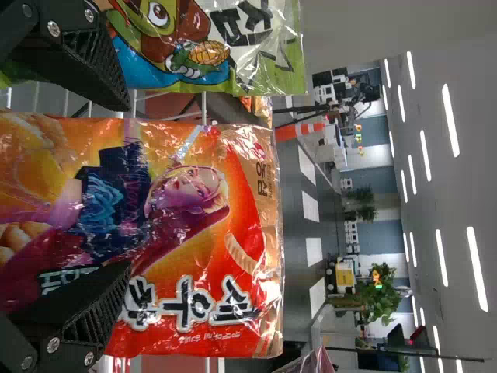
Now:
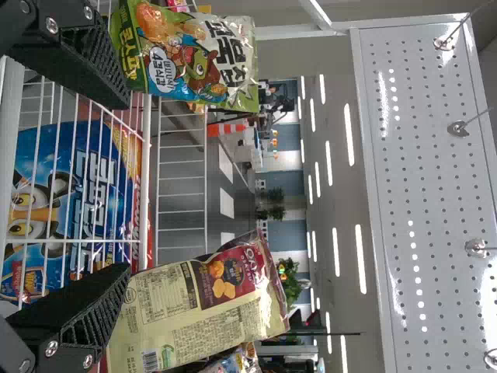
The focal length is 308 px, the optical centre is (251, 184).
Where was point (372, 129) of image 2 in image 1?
out of view
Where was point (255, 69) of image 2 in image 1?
[295, 7]
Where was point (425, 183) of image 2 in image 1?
out of view
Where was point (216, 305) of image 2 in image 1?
out of view
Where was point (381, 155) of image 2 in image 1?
out of view
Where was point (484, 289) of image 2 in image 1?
out of view
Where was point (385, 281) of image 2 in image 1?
out of view
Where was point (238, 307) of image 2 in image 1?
out of view
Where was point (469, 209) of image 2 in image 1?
out of view
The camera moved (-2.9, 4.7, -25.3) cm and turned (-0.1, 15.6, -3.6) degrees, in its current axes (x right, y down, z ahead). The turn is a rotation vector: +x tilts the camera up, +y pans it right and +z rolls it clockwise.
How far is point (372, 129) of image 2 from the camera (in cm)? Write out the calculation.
Match in image 1: out of view, so can't triangulate
Estimated depth ≈ 46.2 cm
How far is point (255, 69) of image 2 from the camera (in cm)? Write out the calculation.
Match in image 1: (295, 7)
Lens distortion: small
Without the rotation = (295, 7) rotated by (0.1, -15.6, 3.6) degrees = (222, 8)
Disparity in y = 8 − 69 = -61 px
Pixels from centre = 8 − 184 = -176 px
Depth = (focal length × move down − pixels from centre × move ahead) ÷ disparity = (308 × 4.7 − (-176) × (-25.3)) ÷ (-61) = (1447.6 − 4452.8) ÷ (-61) = -3005.2 ÷ (-61) = 49.3 cm
